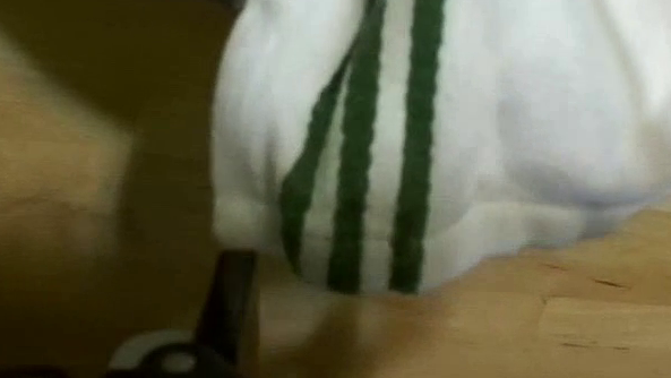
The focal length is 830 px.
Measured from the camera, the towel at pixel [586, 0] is 168 mm away.
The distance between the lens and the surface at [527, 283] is 375 mm.
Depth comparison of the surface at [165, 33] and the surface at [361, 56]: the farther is the surface at [165, 33].
